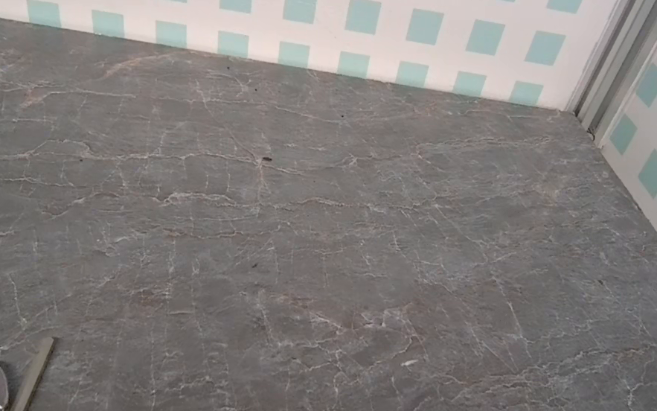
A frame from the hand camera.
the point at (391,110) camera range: 418 mm.
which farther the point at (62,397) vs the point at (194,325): The point at (194,325).
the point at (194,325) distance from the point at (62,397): 59 mm.
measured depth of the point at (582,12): 461 mm.
